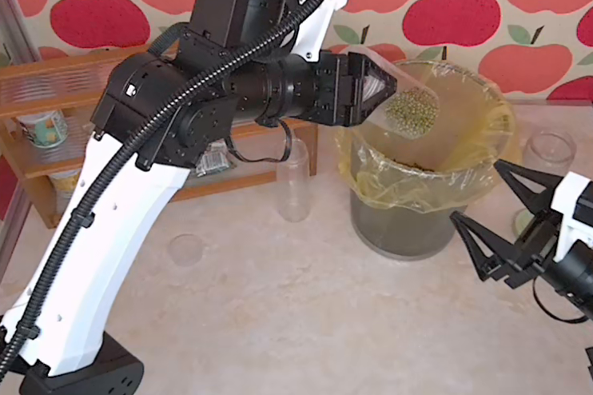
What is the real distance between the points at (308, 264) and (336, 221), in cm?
10.2
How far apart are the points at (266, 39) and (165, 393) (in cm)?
64.9
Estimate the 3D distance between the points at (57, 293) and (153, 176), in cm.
11.6
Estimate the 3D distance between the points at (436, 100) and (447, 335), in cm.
43.8
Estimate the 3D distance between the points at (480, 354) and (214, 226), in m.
0.488
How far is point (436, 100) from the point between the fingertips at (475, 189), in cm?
10.7
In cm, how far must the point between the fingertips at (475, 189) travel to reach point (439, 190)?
14.0
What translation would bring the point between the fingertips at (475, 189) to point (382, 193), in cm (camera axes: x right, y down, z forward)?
-7.5, 1.6, 18.4
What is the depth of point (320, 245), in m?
1.017
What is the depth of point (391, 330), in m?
0.922
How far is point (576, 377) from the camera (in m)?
0.870
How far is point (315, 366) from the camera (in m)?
0.886
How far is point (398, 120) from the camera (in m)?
0.666
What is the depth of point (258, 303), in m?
0.946
